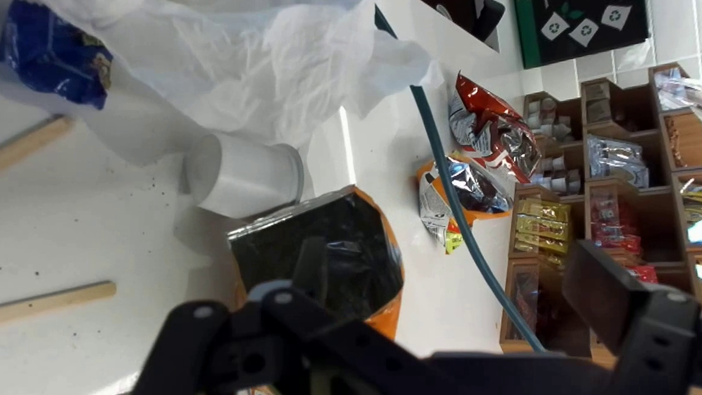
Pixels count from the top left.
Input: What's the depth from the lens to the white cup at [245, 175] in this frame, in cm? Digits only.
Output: 21
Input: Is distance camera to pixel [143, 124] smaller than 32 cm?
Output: yes
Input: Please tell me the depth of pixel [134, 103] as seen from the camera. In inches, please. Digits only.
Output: 8
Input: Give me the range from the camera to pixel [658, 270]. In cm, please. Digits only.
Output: 68
